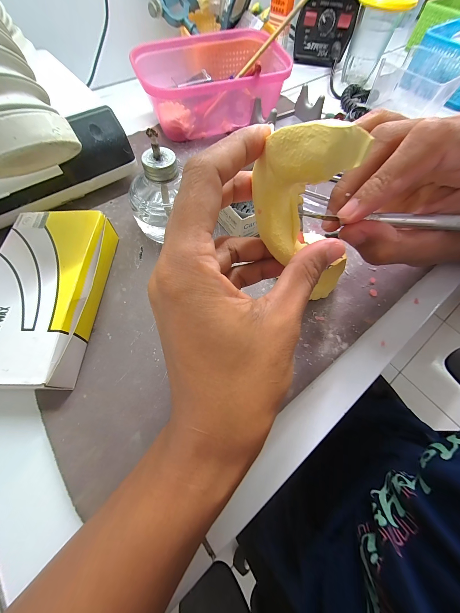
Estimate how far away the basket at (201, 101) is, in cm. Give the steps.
Endpoints: (142, 87), (292, 61)
Real size: about 21.3 cm
Size in pixels = sqrt((292 - 142)^2 + (87 - 61)^2) = 152 px
Focal length: about 210 px
Depth = focal length * real size / size in pixels = 210 * 21.3 / 152 = 29.4 cm
